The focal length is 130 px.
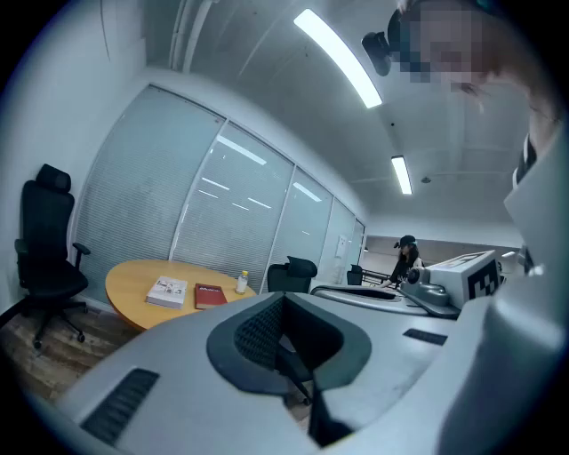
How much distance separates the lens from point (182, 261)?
1106mm

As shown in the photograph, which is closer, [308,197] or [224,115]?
[224,115]

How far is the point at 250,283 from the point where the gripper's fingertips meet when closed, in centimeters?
163.3

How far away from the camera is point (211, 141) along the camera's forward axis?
3.879 ft

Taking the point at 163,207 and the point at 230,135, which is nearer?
the point at 163,207

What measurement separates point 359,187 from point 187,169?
371.2 cm

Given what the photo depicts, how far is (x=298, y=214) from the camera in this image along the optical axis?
1.971 m

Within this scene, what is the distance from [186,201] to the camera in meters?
1.108

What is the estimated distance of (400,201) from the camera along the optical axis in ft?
10.263

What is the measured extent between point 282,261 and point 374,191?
3410mm

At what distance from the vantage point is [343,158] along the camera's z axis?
8.977ft

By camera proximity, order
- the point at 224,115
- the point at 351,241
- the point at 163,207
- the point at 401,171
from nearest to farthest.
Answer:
the point at 163,207 → the point at 224,115 → the point at 401,171 → the point at 351,241

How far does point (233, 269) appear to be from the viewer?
1.426 metres

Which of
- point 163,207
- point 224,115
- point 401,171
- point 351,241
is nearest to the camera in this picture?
point 163,207

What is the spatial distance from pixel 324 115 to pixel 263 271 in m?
2.738

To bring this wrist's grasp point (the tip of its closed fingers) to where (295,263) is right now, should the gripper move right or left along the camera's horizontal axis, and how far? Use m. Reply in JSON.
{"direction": "right", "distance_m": 0.080}

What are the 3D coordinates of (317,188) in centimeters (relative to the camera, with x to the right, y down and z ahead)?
(57.6, -66.4, 222.0)

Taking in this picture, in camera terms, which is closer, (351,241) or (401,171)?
(401,171)

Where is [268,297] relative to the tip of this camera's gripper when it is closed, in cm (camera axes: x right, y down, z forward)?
(-2.1, 0.1, -1.3)

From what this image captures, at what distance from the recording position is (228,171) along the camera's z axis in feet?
4.404

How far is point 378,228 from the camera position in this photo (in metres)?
3.447

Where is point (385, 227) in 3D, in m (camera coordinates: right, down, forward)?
(2.896, -0.010, 3.321)

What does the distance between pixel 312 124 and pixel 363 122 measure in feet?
2.970

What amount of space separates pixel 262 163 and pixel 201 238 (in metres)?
1.127

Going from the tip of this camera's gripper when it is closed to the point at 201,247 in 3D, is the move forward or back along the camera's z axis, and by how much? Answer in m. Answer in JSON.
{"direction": "forward", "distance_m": 1.113}

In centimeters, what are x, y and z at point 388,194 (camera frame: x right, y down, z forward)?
(299.7, -96.3, 326.0)

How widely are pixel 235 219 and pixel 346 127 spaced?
2.524 m
